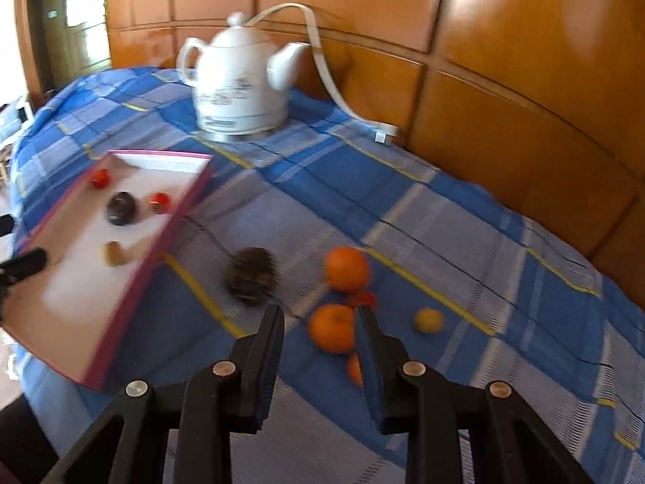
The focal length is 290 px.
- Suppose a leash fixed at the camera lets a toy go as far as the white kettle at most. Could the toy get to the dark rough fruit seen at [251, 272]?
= yes
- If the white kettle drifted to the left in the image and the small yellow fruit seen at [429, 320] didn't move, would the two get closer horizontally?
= no
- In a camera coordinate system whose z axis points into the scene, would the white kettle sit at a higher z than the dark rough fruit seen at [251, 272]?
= yes
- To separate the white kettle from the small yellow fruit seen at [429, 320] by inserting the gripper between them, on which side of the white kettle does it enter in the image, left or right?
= right
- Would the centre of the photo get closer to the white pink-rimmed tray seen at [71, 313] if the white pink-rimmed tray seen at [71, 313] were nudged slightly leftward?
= no
